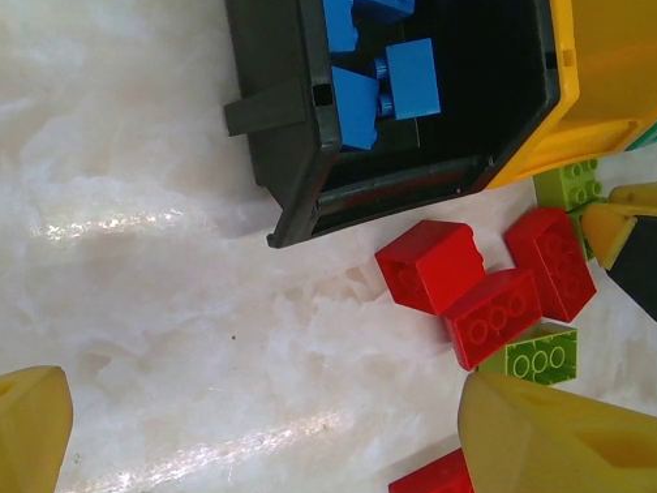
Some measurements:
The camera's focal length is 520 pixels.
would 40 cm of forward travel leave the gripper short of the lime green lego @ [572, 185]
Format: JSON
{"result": false}
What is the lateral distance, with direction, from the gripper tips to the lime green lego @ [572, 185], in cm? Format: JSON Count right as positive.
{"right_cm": 18.9}
